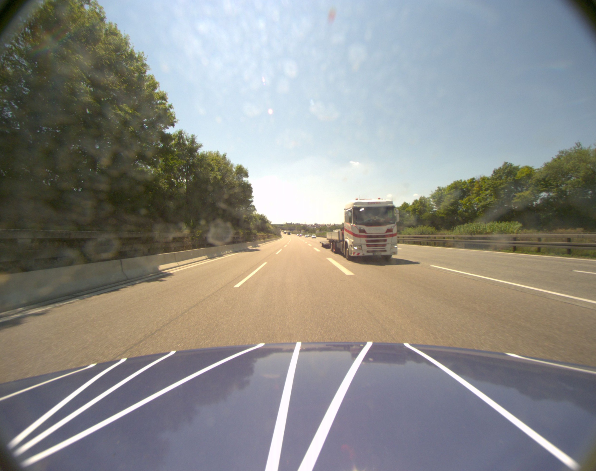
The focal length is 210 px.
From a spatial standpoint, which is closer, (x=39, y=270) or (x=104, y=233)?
(x=39, y=270)

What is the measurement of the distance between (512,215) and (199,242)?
5149 cm

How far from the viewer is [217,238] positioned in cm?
2151

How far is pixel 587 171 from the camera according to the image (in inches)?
1047

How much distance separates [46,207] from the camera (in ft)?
27.6

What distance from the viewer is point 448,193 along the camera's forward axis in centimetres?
5460

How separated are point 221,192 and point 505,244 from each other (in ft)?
85.5

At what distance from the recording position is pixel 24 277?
608 centimetres

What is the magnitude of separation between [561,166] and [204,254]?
47951mm

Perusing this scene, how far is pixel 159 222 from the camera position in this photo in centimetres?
1480

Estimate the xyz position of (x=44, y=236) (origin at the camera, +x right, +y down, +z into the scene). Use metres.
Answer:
(-8.20, -0.03, 6.73)

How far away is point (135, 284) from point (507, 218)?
54911mm

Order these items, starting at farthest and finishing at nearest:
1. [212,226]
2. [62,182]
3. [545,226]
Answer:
[545,226], [212,226], [62,182]

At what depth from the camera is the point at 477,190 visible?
45.4 m

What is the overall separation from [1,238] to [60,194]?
12.0 feet

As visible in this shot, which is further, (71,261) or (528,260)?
(528,260)

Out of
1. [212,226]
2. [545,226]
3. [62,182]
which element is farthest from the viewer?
[545,226]

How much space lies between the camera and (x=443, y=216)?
189 ft

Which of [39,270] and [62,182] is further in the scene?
[62,182]

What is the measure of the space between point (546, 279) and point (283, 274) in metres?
8.91

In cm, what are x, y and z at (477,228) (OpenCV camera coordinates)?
(1425, -78, 1672)

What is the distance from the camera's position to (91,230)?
8.91 metres

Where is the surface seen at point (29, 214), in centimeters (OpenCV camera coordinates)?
(-975, -85, 756)
